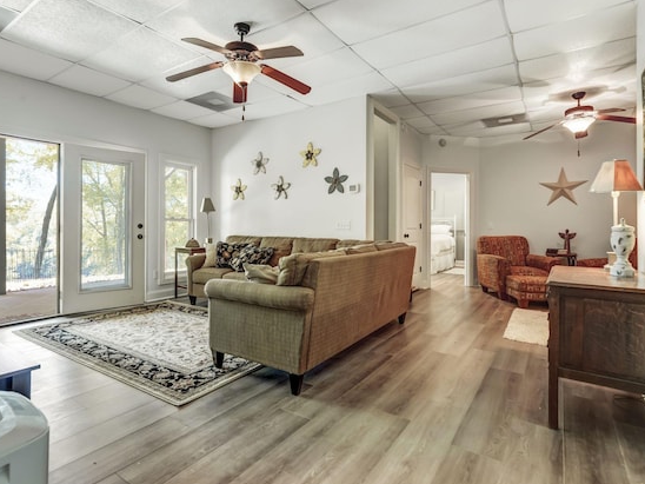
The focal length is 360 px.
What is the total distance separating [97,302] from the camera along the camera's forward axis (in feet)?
15.0

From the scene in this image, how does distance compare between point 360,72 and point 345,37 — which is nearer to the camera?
point 345,37

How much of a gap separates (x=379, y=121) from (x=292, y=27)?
276 cm

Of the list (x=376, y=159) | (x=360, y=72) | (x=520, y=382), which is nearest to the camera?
(x=520, y=382)

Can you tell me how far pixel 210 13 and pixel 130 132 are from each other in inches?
111

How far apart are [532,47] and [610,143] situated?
11.2 feet

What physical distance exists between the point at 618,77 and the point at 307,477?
4.82 m

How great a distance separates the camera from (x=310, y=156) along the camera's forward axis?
495 centimetres

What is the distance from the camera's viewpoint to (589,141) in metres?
5.70

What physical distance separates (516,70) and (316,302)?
10.7 feet

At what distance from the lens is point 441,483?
153cm

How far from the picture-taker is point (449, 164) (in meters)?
6.48

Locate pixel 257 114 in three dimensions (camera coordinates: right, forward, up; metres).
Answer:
(-0.96, 5.30, 1.87)

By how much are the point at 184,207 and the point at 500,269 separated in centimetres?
499

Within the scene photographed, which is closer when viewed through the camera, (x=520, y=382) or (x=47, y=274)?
(x=520, y=382)

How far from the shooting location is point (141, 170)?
503cm

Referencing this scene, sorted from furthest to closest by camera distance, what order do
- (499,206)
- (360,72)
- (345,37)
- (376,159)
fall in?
(499,206), (376,159), (360,72), (345,37)

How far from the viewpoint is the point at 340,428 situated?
195 cm

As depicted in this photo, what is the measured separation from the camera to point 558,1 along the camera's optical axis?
2.59 m

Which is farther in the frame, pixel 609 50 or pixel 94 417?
pixel 609 50

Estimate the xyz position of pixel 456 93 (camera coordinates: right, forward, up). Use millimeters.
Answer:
(1621, 4368, 1801)

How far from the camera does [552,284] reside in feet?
6.53

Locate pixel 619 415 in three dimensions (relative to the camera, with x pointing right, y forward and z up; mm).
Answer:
(1737, 2095, -1011)
